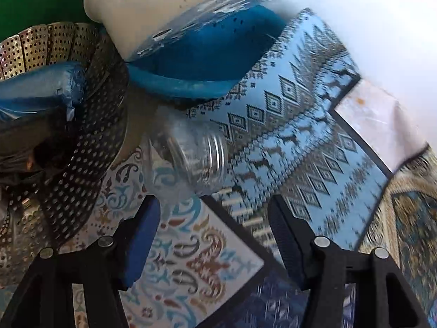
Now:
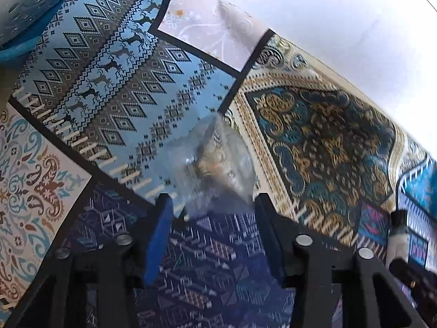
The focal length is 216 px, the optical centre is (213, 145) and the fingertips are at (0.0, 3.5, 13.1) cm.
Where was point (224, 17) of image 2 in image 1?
[396, 119]
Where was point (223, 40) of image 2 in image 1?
[387, 139]
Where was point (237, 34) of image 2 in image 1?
[401, 138]
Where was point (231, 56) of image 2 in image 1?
[389, 155]
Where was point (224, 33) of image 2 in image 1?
[391, 133]
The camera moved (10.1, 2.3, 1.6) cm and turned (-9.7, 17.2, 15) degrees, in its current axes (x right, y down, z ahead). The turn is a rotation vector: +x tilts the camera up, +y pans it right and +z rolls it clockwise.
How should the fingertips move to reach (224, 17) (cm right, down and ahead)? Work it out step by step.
Same point in image 1: (396, 119)
Lens distortion: too large to triangulate
Depth ≈ 17.0 cm
Right of the camera ≈ 0.9 cm
Down from the camera ≈ -11.4 cm
Offset = (right, down, depth) - fingertips = (0.9, -11.4, 17.0) - (0.0, 3.5, 13.1) = (0.9, -14.9, 3.9) cm
Is that point where the fingertips would close? no
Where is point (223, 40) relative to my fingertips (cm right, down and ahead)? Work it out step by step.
Same point in image 1: (387, 139)
Lens distortion: too large to triangulate
Depth ≈ 18.2 cm
Right of the camera ≈ 0.8 cm
Down from the camera ≈ -9.6 cm
Offset = (right, down, depth) - fingertips = (0.8, -9.6, 18.2) - (0.0, 3.5, 13.1) = (0.8, -13.1, 5.1) cm
Is that point where the fingertips would close? no
